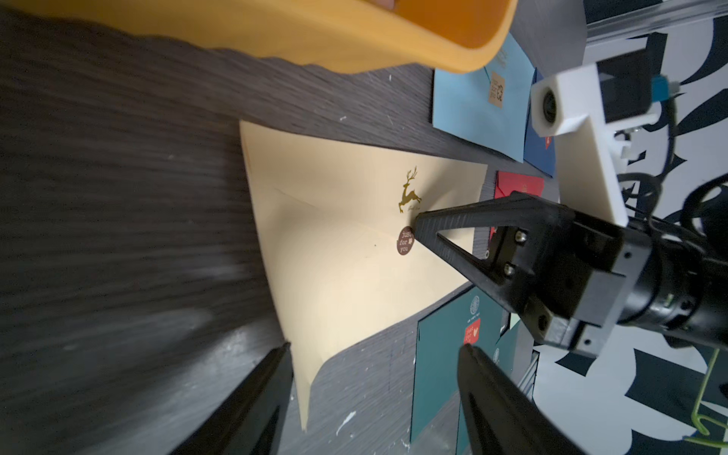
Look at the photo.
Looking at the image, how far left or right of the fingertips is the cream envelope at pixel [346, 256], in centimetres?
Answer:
1.2 cm left
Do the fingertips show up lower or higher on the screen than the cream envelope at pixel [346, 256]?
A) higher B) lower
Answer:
B
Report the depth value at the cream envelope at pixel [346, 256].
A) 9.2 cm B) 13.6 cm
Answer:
B
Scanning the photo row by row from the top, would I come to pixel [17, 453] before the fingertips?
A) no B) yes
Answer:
A
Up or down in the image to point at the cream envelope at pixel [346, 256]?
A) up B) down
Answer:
A
